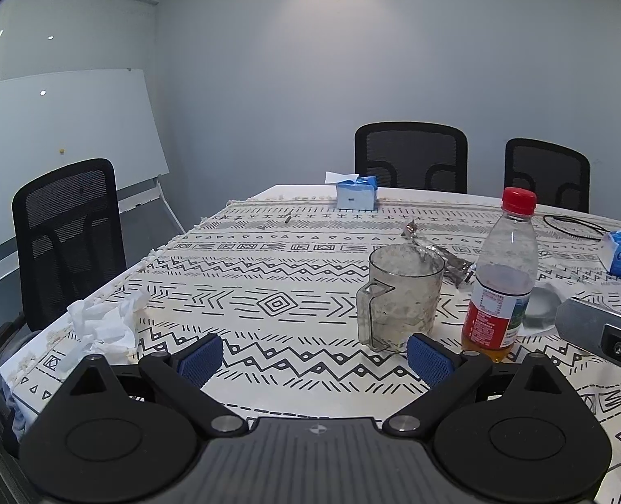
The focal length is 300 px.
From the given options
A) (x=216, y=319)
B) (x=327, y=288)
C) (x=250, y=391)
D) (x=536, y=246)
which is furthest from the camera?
(x=327, y=288)

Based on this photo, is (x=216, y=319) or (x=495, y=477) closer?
(x=495, y=477)

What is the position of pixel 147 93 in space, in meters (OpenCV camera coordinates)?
(-1.221, -1.203, 1.792)

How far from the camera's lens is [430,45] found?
55.05 inches

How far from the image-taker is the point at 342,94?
1.68 m

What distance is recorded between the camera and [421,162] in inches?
42.79

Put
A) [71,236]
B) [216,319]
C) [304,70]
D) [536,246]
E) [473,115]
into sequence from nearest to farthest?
1. [536,246]
2. [216,319]
3. [71,236]
4. [473,115]
5. [304,70]

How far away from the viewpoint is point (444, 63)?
1.42m

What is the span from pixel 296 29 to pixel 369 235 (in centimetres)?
173.5

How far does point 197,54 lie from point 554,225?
2373 millimetres

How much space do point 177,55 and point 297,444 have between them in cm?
259.5

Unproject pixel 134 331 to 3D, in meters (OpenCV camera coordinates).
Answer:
(-0.214, 0.093, 0.311)

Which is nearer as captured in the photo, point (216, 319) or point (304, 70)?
point (216, 319)

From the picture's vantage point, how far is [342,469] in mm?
45

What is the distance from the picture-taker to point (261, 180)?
6.668 ft

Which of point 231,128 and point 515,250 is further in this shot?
point 231,128

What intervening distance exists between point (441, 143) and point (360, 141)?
1.043 feet

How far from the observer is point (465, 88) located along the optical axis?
4.723ft

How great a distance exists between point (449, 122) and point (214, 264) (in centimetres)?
165.0

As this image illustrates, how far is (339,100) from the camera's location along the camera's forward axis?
1703mm

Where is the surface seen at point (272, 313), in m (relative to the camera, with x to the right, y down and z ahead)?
(-0.048, 0.078, 0.377)

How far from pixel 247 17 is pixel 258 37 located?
213mm

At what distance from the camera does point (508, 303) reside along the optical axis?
0.23 metres
